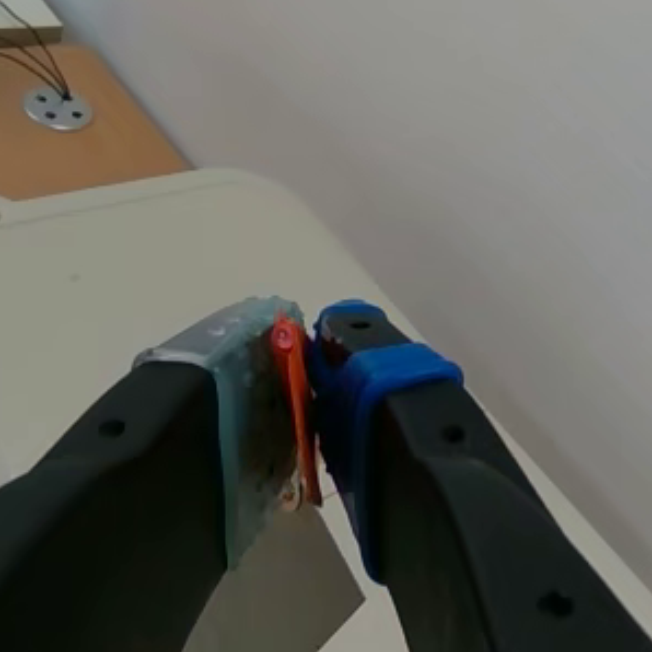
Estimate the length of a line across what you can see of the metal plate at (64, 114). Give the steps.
Actual size ≈ 7.2 cm
Edge pixels: (25, 102), (91, 118)
Apparent size = √((91 - 25)² + (118 - 102)²) = 68 px
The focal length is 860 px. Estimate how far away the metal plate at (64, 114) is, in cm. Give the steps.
Distance from the camera = focal length · actual size / apparent size = 860 · 7.2 / 68 = 91.1 cm
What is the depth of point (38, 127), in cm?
93.7
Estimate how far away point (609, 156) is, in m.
0.636
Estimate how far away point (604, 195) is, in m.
0.648
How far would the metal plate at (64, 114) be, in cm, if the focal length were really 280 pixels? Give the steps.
Distance from the camera = focal length · actual size / apparent size = 280 · 7.2 / 68 = 29.6 cm
